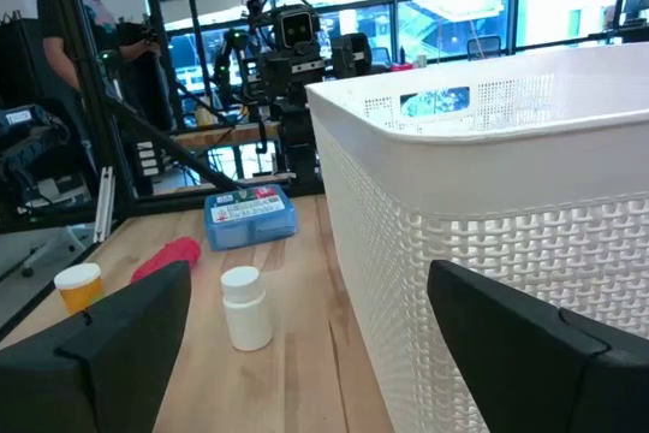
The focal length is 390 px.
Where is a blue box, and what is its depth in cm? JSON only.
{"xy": [251, 218], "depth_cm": 58.1}
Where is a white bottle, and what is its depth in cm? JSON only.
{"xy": [249, 320], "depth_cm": 35.7}
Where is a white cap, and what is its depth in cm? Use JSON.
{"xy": [81, 274], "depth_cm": 42.0}
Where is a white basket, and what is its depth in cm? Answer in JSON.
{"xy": [513, 187], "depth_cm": 11.1}
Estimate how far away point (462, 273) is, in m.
0.095
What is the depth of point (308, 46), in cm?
56.6
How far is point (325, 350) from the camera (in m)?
0.356
